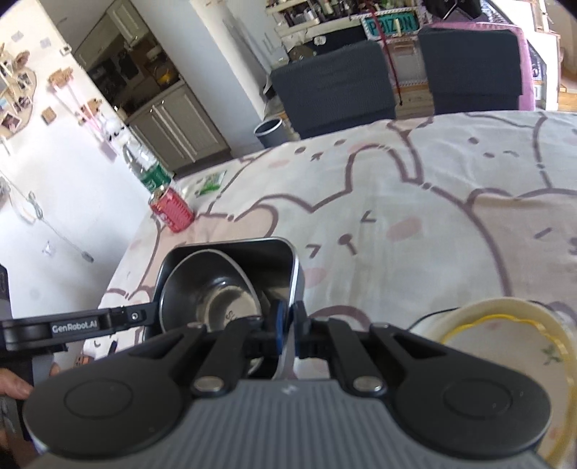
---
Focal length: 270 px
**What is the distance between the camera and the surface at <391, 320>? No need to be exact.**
26 cm

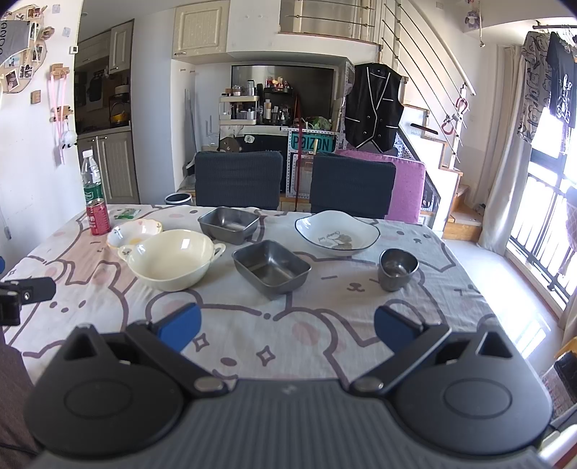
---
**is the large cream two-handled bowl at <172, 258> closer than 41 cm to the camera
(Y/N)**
N

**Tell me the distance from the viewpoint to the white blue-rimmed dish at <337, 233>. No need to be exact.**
72 cm

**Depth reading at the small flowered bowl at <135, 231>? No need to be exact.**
62 cm

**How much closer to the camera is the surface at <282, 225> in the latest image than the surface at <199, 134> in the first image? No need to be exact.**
154 cm

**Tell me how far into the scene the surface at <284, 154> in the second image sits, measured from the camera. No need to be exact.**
216 cm

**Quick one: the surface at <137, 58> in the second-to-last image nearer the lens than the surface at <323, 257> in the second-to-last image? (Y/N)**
N

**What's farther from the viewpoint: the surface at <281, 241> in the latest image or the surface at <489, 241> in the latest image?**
the surface at <489, 241> in the latest image

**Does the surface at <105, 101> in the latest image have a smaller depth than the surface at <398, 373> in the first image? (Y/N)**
N

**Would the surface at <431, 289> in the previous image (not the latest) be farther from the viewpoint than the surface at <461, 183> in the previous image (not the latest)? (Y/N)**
N

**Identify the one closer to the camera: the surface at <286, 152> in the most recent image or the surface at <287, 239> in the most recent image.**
the surface at <287, 239> in the most recent image

